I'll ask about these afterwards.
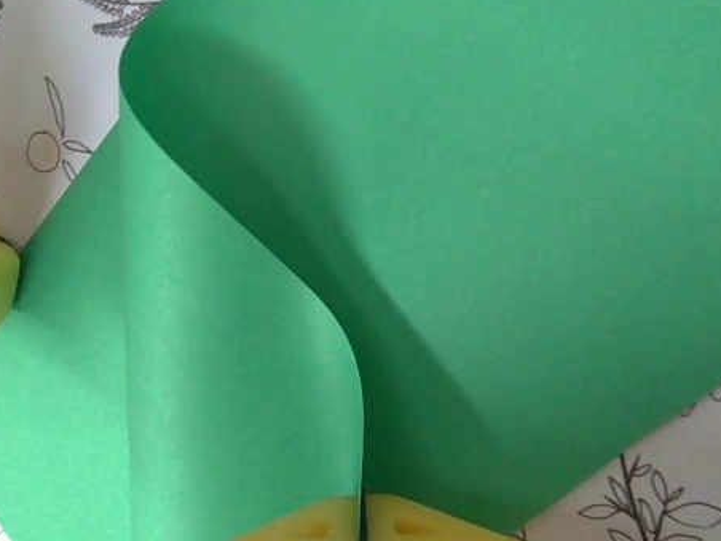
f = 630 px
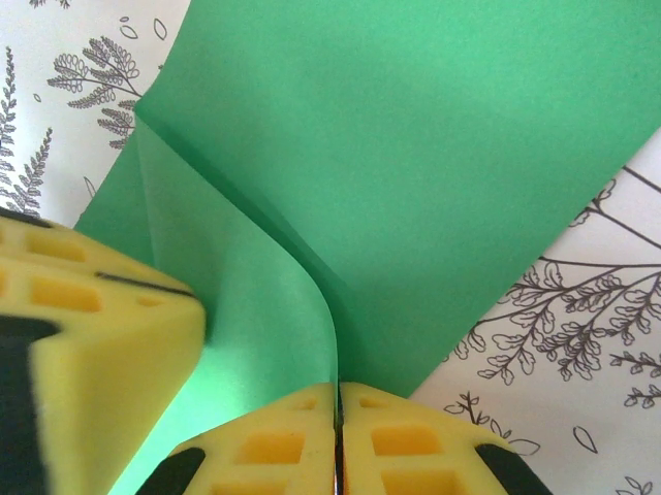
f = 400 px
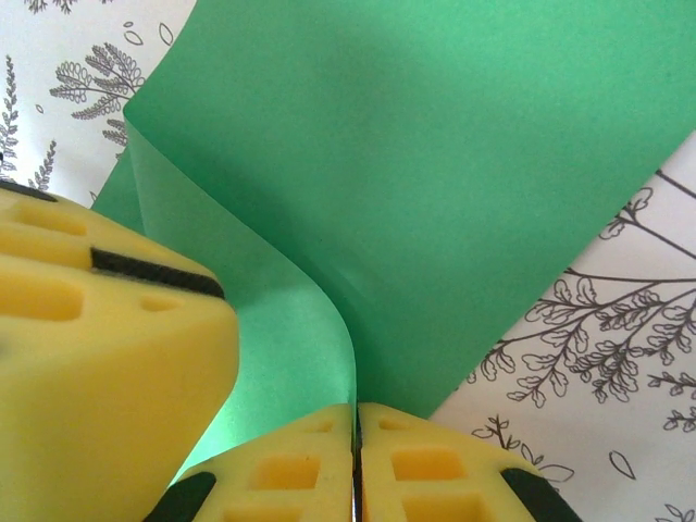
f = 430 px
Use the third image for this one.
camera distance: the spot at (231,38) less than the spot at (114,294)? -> Nope.
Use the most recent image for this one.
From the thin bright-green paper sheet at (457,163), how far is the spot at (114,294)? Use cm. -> 6.0
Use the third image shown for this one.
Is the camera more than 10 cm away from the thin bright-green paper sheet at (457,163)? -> Nope.
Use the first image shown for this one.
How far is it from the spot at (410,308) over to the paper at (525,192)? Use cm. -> 2.3
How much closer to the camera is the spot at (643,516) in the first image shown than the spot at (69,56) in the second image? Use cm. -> 2.8
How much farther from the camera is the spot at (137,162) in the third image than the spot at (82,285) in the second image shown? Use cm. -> 3.0
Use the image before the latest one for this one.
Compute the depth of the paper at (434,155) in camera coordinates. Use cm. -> 7.9
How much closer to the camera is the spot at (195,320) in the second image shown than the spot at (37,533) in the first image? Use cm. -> 3.6
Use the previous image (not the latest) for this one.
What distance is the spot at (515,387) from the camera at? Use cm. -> 7.9
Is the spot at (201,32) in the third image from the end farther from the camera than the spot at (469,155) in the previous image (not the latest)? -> Yep.
